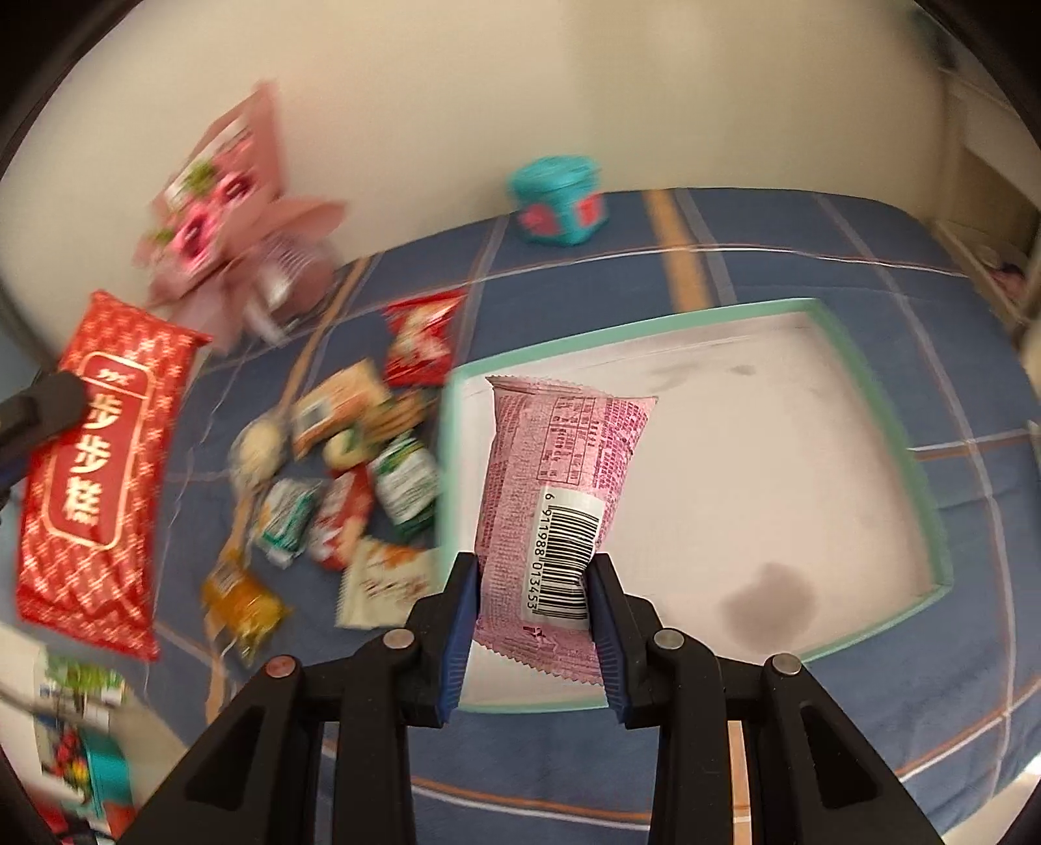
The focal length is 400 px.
[request] Estimate the barcode at 565,532's real width, not how big it looks in the image. In centimetres, please.
[reply] 1.6 centimeters
[request] How much length does the barcode at 565,532 have, in centimetres?
[reply] 3.6 centimeters
[request] farther from camera: the red snack packet at 421,321 or the barcode at 565,532?
[reply] the red snack packet
[request] What's the depth to the pink snack packet at 565,441, in centimetres?
[reply] 11.6 centimeters
